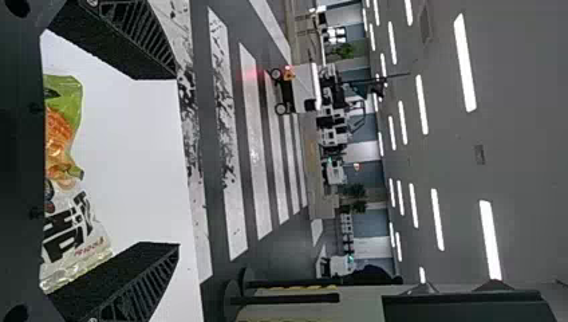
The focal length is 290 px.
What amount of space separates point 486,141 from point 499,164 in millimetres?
354

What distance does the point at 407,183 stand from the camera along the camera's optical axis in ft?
28.406

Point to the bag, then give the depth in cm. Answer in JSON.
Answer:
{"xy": [66, 227], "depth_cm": 30.3}

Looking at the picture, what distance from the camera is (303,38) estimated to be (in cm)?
759.4

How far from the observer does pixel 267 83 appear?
4.313 metres

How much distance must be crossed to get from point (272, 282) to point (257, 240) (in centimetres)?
60.1

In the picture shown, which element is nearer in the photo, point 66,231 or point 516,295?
point 66,231

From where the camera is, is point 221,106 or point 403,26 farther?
point 403,26

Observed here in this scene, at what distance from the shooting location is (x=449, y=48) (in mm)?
4330

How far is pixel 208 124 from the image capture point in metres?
2.366

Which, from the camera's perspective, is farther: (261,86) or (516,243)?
(261,86)

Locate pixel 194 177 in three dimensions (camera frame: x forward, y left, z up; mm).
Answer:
(2073, 667, -128)

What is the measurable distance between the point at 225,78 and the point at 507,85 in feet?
9.199

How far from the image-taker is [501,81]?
2.996m

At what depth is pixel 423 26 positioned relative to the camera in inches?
206.04

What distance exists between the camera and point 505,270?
129.67 inches

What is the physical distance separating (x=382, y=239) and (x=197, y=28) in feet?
41.820

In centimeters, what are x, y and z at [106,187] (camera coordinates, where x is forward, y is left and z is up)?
(42.6, 26.8, -4.0)
